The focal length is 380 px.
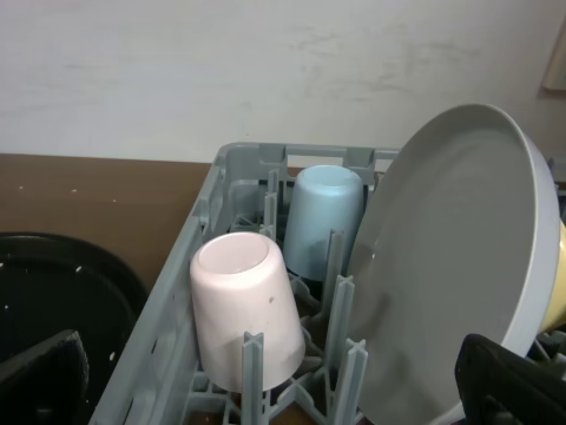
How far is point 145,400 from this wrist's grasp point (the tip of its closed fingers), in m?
0.128

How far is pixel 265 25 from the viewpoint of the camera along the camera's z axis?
1.742 ft

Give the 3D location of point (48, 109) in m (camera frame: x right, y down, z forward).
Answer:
(-0.379, -0.167, 0.598)

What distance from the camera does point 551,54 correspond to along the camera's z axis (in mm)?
536

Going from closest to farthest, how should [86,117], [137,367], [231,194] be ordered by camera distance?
[137,367] < [231,194] < [86,117]

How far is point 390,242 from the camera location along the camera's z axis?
0.970 ft

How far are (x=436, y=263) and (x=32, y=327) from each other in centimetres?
31.8

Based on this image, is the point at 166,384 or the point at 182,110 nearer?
the point at 166,384

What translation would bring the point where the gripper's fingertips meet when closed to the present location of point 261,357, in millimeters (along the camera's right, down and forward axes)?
(-7, 43, 111)

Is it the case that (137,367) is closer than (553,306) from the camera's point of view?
Yes

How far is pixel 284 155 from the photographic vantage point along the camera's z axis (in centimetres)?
42.9

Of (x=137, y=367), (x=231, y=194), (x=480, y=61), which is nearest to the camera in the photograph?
(x=137, y=367)

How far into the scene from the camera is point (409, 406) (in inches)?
8.46

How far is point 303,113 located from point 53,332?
1.440 ft

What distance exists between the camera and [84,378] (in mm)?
94

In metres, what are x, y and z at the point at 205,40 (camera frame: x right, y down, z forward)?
(-0.111, -0.247, 0.543)

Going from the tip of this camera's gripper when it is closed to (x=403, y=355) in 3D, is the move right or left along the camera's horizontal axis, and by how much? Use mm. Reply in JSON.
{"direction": "right", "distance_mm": 80}

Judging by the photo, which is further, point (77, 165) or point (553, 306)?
point (77, 165)

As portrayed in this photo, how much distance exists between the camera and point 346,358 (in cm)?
19.6

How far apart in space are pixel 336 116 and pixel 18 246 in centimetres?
45.3

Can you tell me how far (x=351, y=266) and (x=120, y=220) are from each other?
0.298m

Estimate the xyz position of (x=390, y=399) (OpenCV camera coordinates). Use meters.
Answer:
(0.065, 0.112, 0.232)

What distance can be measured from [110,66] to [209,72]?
151 millimetres

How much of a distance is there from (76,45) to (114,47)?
0.059 metres

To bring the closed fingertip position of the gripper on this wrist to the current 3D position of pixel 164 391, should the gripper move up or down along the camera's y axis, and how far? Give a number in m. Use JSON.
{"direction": "down", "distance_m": 0.063}

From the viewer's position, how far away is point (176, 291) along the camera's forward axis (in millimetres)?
225

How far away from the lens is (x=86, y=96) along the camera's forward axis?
0.586 metres
